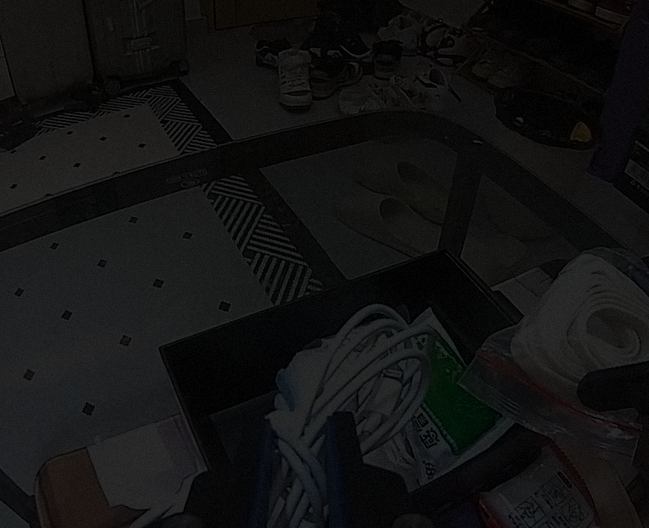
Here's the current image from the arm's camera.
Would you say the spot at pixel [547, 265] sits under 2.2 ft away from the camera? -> Yes
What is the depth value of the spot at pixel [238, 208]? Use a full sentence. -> The camera depth at the spot at pixel [238, 208] is 3.8 ft.
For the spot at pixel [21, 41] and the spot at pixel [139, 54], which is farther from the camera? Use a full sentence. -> Comparing the spot at pixel [21, 41] with the spot at pixel [139, 54], the object at greater depth is the spot at pixel [139, 54].
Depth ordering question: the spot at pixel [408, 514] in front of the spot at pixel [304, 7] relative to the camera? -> Yes
